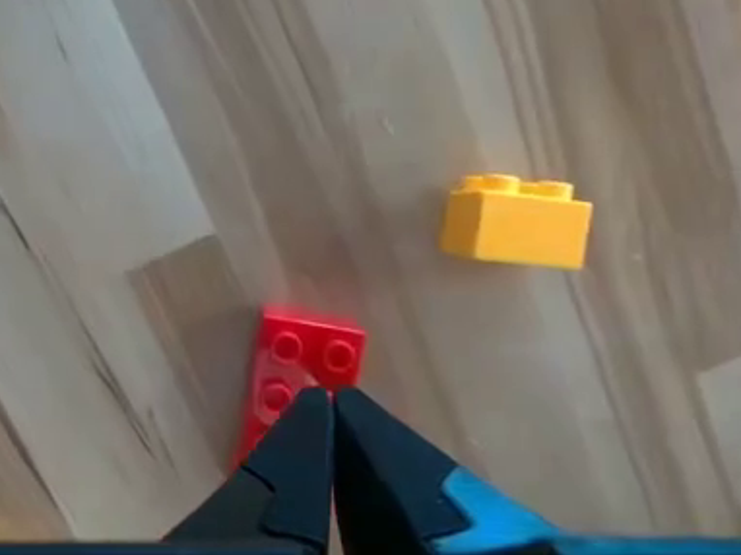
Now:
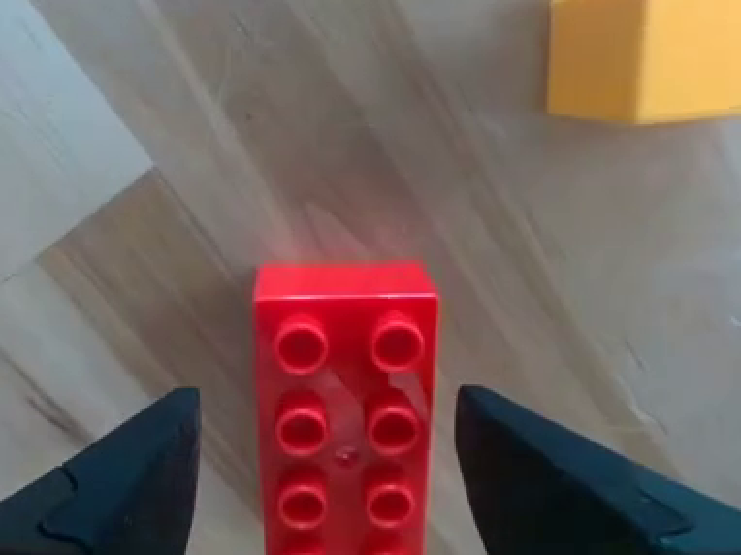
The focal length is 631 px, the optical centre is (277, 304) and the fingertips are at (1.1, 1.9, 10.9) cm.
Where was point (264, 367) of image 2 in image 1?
[264, 356]
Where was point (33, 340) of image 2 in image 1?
[109, 325]
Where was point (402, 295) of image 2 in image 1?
[346, 329]
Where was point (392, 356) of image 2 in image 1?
[335, 362]
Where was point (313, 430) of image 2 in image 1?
[284, 399]
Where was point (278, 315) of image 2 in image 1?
[275, 329]
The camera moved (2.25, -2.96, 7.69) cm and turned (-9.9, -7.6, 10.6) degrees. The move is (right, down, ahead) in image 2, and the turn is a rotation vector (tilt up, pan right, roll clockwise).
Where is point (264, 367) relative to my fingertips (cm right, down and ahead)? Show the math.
Match in image 1: (264, 356)
Lens distortion: small
Corrected for the turn = (264, 356) rotated by (9.9, 7.6, -10.6) degrees = (347, 241)
Disparity in y = 241 − 367 = -126 px
Pixels from centre = 241 − 304 = -63 px
Depth = (focal length × move down − pixels from centre × move ahead) ÷ disparity = (631 × (-2.96) − (-63) × 7.69) ÷ (-126) = (-1867.76 − (-484.47)) ÷ (-126) = -1383.29 ÷ (-126) = 11.0 cm
Right of the camera = (x − centre x) × depth ÷ focal length = (264 − 277) × 11.0 ÷ 631 = -0.2 cm
Down from the camera = (y − centre y) × depth ÷ focal length = (367 − 304) × 11.0 ÷ 631 = 1.1 cm
From the fingertips = (right, down, depth) − fingertips = (-0.2, 1.1, 11.0) − (1.1, 1.9, 10.9) = (-1.3, -0.8, 0.1) cm
Is that point where the fingertips would close? yes
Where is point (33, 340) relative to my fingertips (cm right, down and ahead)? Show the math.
Match in image 1: (109, 325)
Lens distortion: small
Corrected for the turn = (109, 325) rotated by (9.9, 7.6, -10.6) degrees = (192, 239)
Disparity in x = 192 − 33 = 159 px
Pixels from centre = 192 − 277 = -85 px
Depth = (focal length × move right − pixels from centre × move ahead) ÷ disparity = (631 × 2.25 − (-85) × 7.69) ÷ 159 = (1419.75 − (-653.65)) ÷ 159 = 2073.4 ÷ 159 = 13.0 cm
Right of the camera = (x − centre x) × depth ÷ focal length = (33 − 277) × 13.0 ÷ 631 = -5.0 cm
Down from the camera = (y − centre y) × depth ÷ focal length = (340 − 304) × 13.0 ÷ 631 = 0.7 cm
From the fingertips = (right, down, depth) − fingertips = (-5.0, 0.7, 13.0) − (1.1, 1.9, 10.9) = (-6.1, -1.2, 2.1) cm
Is that point where the fingertips would close? no
